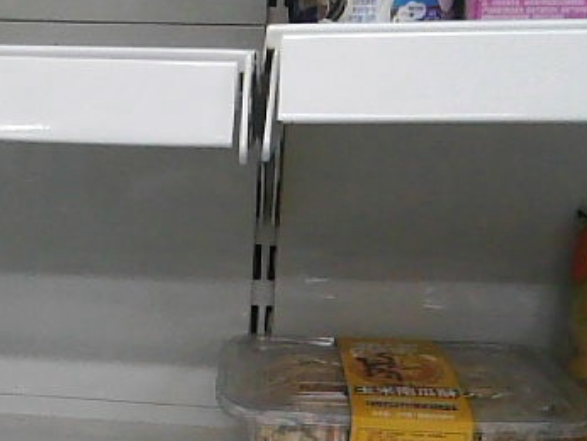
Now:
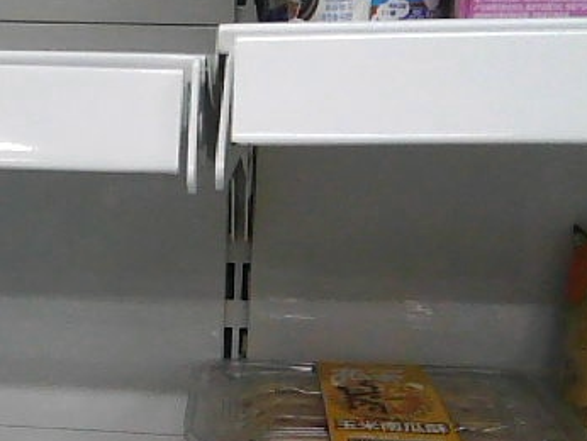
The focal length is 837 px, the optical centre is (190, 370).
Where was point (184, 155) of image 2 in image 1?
[236, 132]
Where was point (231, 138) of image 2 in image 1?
[277, 118]
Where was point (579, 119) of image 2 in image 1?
[562, 102]
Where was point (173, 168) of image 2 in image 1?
[227, 143]
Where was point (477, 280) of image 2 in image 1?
[487, 262]
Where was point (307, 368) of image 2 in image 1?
[329, 343]
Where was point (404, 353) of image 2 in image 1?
[419, 330]
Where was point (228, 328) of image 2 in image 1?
[255, 306]
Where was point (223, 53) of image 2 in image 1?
[270, 48]
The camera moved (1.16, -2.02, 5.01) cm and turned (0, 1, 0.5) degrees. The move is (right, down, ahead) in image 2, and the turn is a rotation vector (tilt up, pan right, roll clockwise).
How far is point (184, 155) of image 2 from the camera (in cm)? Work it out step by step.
In image 1: (236, 132)
Lens distortion: small
With the camera's turn undone = (236, 132) rotated by (0, -1, -0.5) degrees = (219, 132)
Parallax in x = 219 - 184 = 35 px
Pixels from centre = 219 - 190 = 29 px
Depth = (focal length * move right - pixels from centre * move ahead) / parallax = (837 * 1.16 - 29 * 5.01) / 35 = (970.92 - 145.29) / 35 = 825.63 / 35 = 23.6 cm
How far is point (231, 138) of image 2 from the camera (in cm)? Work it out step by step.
In image 1: (277, 118)
Lens distortion: small
With the camera's turn undone = (277, 118) rotated by (0, -1, -0.5) degrees = (260, 118)
Parallax in x = 260 - 231 = 29 px
Pixels from centre = 260 - 190 = 70 px
Depth = (focal length * move right - pixels from centre * move ahead) / parallax = (837 * 1.16 - 70 * 5.01) / 29 = (970.92 - 350.7) / 29 = 620.22 / 29 = 21.4 cm
